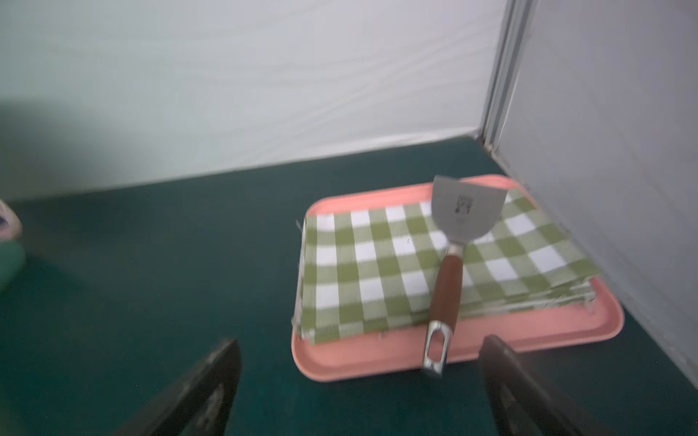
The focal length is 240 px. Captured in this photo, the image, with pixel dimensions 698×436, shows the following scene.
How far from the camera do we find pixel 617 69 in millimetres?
294

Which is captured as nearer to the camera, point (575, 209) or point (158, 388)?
point (158, 388)

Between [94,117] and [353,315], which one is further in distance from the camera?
[94,117]

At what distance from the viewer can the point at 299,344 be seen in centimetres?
22.8

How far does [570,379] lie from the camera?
0.20 m

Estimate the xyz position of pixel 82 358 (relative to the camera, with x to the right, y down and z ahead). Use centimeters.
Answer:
(-27.3, 13.5, 24.2)

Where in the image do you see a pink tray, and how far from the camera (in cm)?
[529,331], 22.0 cm

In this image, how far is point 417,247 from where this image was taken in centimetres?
28.6

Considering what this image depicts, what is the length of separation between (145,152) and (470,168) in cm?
59.2

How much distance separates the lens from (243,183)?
1.387 ft

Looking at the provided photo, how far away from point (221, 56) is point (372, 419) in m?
0.48

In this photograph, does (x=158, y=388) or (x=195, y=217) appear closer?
(x=158, y=388)

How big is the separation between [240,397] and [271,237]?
16.9 centimetres

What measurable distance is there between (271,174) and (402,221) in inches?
9.86

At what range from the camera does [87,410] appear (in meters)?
0.21

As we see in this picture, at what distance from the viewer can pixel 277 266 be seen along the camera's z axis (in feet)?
0.98

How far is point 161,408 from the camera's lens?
6.0cm

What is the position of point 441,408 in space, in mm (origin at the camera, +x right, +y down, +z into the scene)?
(66, 145, 194)
